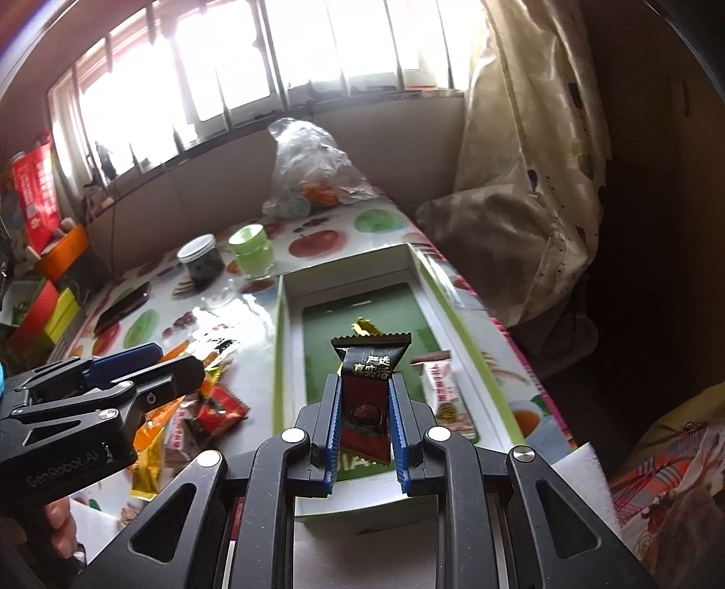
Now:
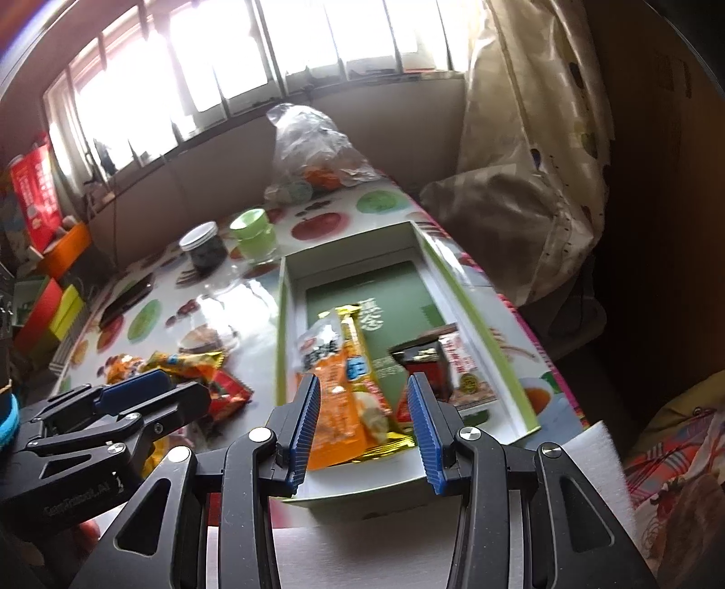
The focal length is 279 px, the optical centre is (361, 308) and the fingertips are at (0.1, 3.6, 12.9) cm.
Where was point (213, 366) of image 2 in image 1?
[210, 381]
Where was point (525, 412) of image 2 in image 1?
[514, 433]
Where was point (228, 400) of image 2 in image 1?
[225, 416]
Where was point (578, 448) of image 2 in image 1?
[565, 468]
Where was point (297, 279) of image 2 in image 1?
[295, 297]
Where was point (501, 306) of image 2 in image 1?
[494, 330]
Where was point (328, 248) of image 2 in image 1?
[326, 268]
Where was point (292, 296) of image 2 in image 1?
[289, 314]
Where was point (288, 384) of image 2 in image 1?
[284, 403]
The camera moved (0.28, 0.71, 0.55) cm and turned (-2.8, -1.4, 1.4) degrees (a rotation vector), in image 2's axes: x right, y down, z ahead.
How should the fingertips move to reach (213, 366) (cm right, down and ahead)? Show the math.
Match in image 1: (210, 381)
Lens distortion: too large to triangulate
Depth by eye ~ 23.3 cm
Right of the camera ~ -14.0 cm
Down from the camera ~ 5.4 cm
From the fingertips = (right, down, depth) - fingertips = (-14.0, 5.4, 23.3) - (0.1, 3.6, 12.9) = (-14.1, 1.8, 10.4) cm
Would closing now pinch that exact spot? no
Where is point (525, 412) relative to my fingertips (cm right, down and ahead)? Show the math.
Match in image 1: (514, 433)
Lens distortion: too large to triangulate
Depth by eye ~ 13.2 cm
Right of the camera ~ 9.4 cm
Down from the camera ~ 5.9 cm
From the fingertips = (right, down, depth) - fingertips = (9.4, 5.9, 13.2) - (0.1, 3.6, 12.9) = (9.3, 2.3, 0.3) cm
Would closing now pinch that exact spot? no
